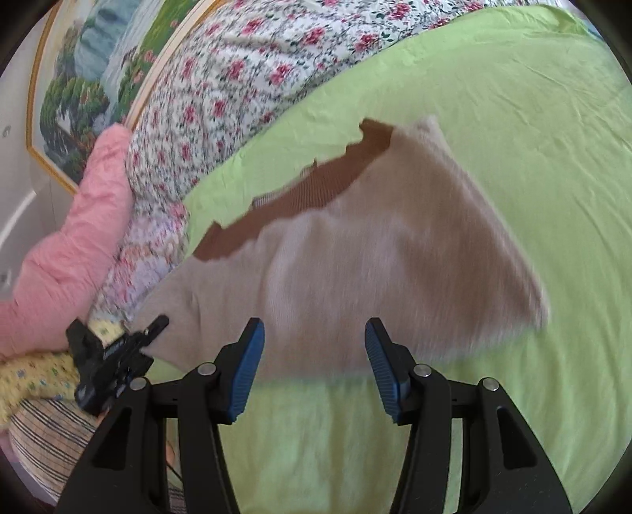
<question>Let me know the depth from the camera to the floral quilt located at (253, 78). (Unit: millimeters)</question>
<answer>395mm.</answer>
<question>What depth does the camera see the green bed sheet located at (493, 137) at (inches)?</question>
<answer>6.3in.</answer>
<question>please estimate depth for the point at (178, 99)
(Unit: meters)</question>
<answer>0.436m.</answer>
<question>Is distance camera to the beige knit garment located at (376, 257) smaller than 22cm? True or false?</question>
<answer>True.</answer>
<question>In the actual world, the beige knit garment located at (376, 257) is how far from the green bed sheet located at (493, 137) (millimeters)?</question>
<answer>168mm.</answer>
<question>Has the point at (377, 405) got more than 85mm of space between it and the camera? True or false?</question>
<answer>True.</answer>
